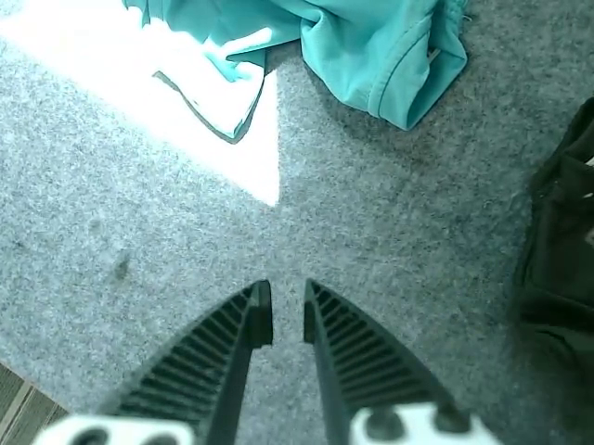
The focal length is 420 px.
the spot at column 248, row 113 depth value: 28 cm
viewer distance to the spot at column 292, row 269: 28 cm
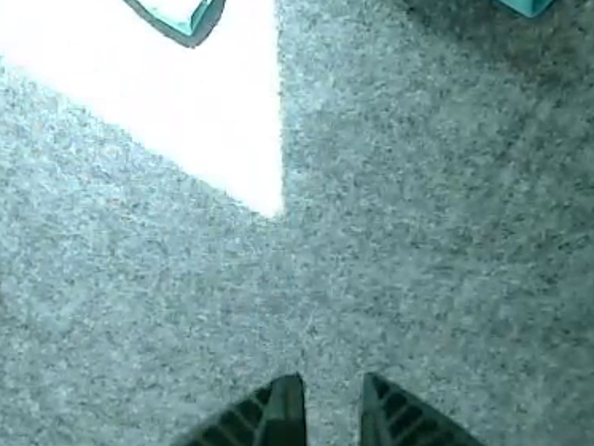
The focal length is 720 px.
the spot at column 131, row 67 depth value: 26 cm
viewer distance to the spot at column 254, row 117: 26 cm
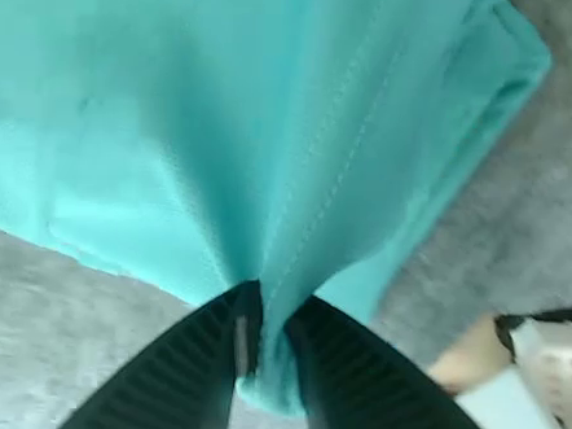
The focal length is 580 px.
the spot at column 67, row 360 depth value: 21 cm
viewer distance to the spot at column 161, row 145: 16 cm
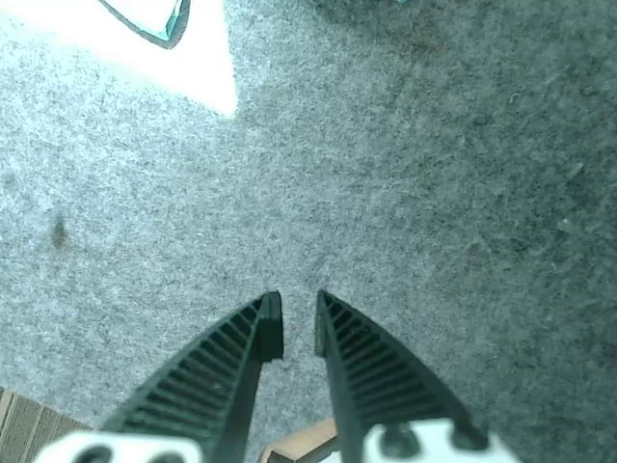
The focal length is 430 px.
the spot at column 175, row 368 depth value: 10 cm
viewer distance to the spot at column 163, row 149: 23 cm
